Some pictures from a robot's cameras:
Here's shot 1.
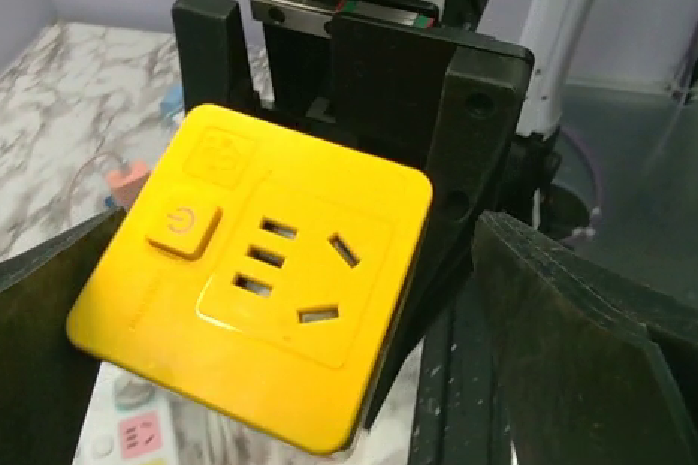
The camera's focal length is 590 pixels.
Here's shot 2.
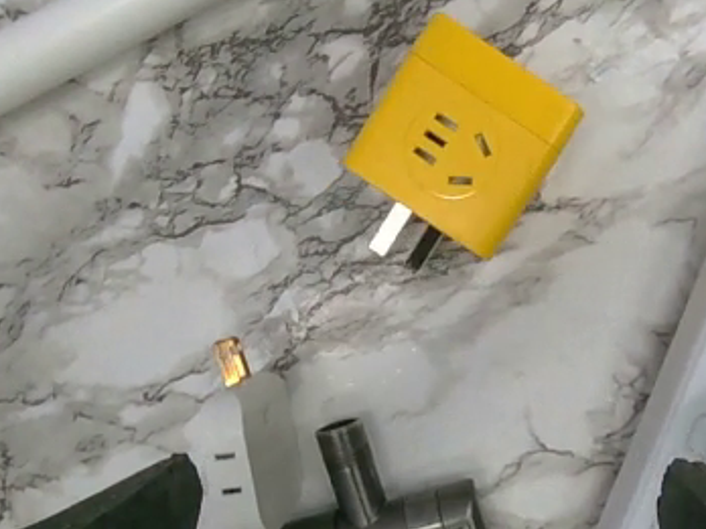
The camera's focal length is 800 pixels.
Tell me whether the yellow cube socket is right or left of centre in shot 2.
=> Right.
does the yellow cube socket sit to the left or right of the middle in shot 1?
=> Left.
